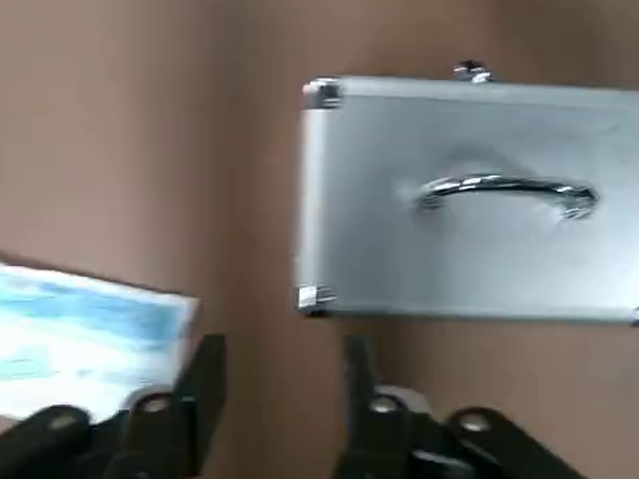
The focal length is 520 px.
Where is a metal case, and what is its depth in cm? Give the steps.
Position in the image: (459, 198)
Opposite edges: (483, 317), (493, 83)
Apparent span = sqrt((493 - 483)^2 + (317 - 83)^2) = 234 px
True span ≈ 15.5 cm
Distance from the camera = focal length * true span / apparent span = 520 * 15.5 / 234 = 34.4 cm
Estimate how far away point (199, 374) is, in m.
0.128
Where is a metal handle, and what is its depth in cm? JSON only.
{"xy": [578, 198], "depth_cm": 33.9}
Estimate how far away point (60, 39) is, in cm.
46.7
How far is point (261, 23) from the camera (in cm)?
47.3
